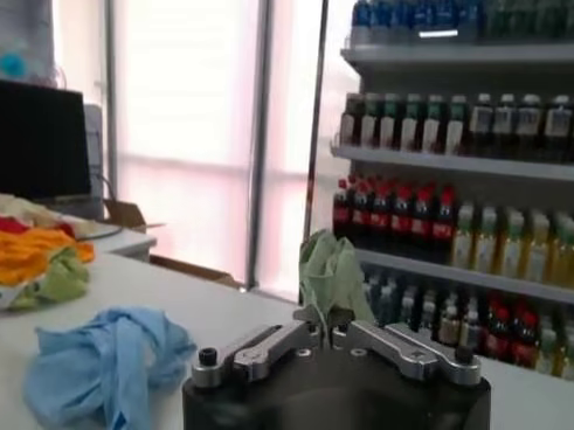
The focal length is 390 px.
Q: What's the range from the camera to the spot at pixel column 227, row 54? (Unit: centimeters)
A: approximately 219.9 cm
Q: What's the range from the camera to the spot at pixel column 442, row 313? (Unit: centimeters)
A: approximately 128.1 cm
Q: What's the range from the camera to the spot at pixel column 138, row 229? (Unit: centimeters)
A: approximately 253.8 cm
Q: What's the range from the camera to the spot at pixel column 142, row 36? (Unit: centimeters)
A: approximately 248.5 cm
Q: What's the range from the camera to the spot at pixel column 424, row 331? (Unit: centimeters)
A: approximately 128.2 cm
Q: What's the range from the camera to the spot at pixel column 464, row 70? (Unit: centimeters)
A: approximately 135.5 cm
